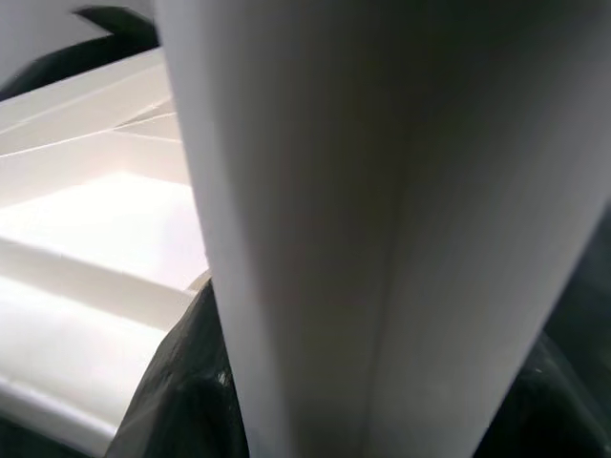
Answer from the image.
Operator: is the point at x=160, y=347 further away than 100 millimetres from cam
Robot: No
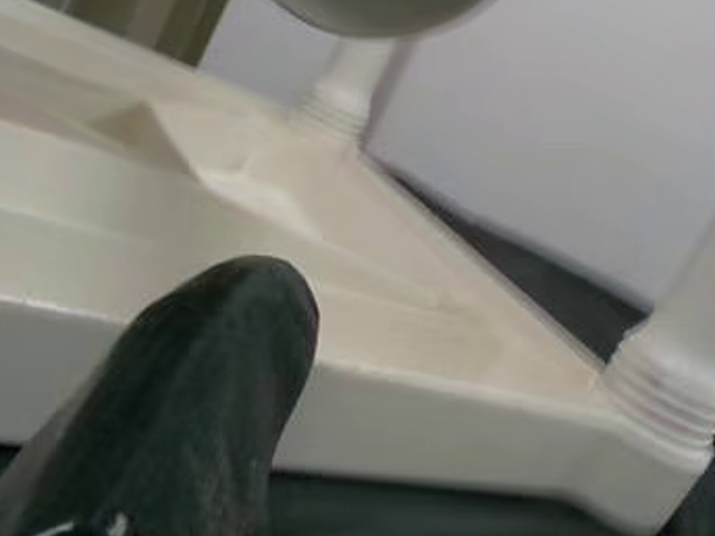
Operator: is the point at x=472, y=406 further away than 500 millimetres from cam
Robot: No
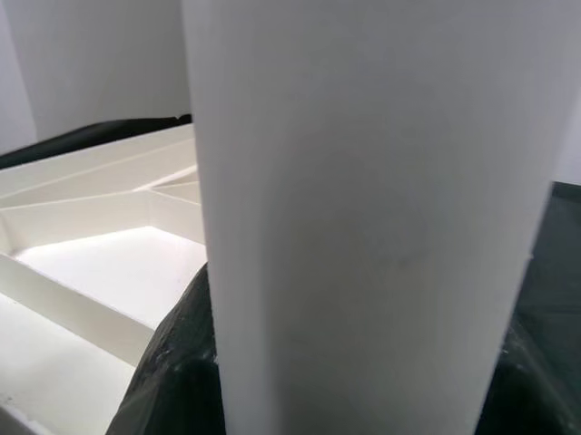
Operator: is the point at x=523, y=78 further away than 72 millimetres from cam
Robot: No
